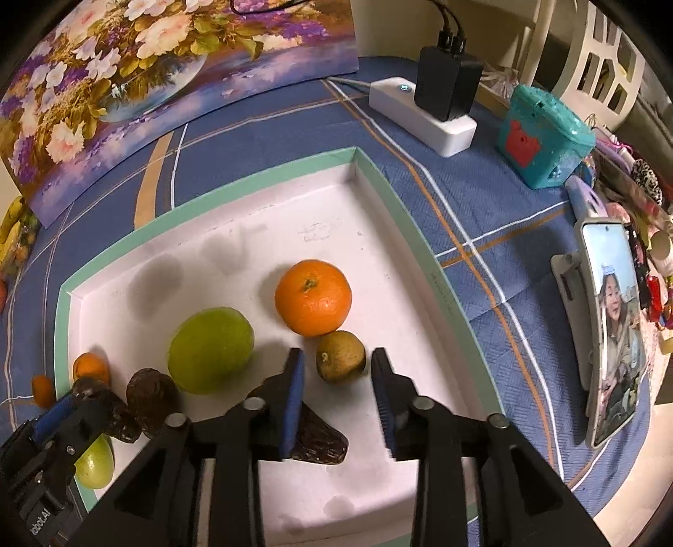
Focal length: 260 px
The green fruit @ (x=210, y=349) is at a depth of 11 centimeters.
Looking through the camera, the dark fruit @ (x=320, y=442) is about 10 centimeters away.
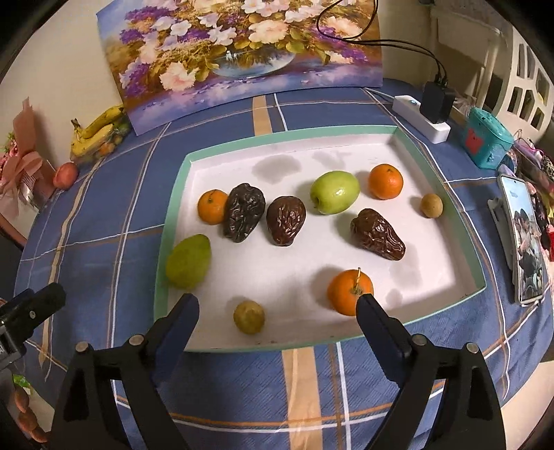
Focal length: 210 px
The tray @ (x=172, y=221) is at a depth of 21 centimeters.
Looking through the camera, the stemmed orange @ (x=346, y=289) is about 14 centimeters away.
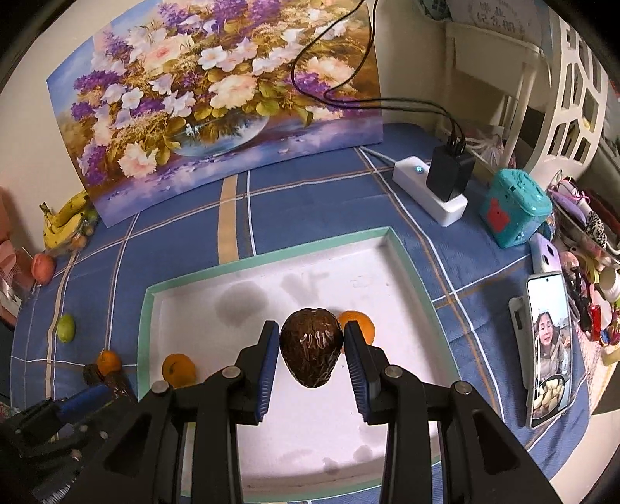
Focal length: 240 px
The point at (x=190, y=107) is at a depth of 28 centimeters.
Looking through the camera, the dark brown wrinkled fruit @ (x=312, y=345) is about 11 centimeters away.
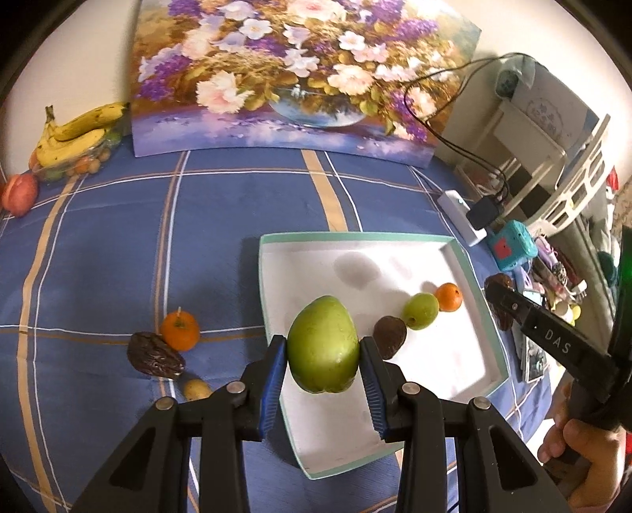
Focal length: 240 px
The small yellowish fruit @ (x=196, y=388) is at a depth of 16 centimeters.
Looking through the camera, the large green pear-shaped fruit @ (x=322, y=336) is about 10 centimeters away.
